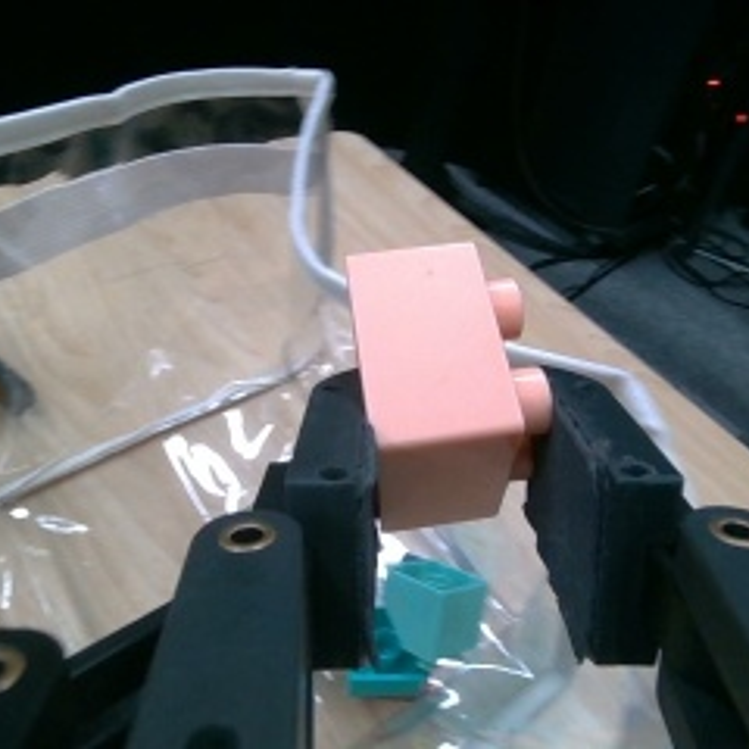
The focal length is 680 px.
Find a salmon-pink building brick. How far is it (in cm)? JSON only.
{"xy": [435, 379], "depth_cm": 9.1}
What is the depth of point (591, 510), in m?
0.075
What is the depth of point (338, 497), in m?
0.071
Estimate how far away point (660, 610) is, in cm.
7.4
